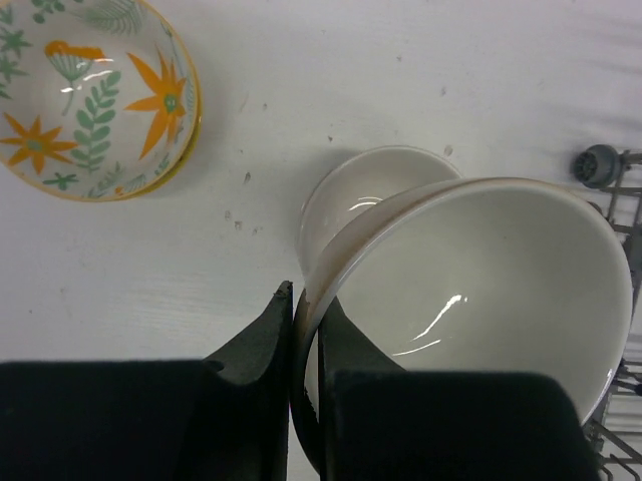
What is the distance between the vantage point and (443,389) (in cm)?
3.3

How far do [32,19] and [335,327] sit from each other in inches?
10.09

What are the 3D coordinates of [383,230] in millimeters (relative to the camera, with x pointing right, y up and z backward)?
(15, 3, -101)

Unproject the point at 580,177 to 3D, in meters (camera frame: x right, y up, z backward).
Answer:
(0.212, 0.055, -0.325)

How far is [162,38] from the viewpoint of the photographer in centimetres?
22.9

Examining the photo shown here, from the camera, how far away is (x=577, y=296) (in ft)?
0.450

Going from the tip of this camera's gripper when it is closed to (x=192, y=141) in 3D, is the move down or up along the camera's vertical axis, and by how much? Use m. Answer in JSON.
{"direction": "up", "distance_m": 0.088}

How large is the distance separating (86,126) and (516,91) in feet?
1.064

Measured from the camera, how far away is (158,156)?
9.81 inches

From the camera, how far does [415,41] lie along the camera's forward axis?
29.9 cm

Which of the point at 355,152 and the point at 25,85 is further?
the point at 355,152

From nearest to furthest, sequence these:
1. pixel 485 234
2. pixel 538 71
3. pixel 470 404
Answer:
pixel 470 404 → pixel 485 234 → pixel 538 71

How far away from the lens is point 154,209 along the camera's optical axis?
0.297m

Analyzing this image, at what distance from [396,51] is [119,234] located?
10.03 inches

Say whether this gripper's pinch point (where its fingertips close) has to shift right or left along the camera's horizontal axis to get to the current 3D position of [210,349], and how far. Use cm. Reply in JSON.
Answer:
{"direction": "left", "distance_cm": 1.8}

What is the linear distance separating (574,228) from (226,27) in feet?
0.871

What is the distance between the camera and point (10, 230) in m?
0.286

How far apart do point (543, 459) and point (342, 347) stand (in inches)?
2.33

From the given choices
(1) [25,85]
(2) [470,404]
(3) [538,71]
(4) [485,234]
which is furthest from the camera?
(3) [538,71]

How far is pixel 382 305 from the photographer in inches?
6.69

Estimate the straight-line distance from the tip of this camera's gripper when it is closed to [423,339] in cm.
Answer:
6.2

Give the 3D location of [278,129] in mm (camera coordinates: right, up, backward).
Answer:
(-37, 87, -298)

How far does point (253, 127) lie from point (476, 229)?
0.662 feet

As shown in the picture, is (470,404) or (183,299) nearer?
(470,404)

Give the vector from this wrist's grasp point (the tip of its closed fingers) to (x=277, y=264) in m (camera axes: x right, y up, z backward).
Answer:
(-0.032, 0.008, -0.169)

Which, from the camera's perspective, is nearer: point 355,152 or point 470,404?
point 470,404

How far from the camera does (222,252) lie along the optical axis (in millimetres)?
310
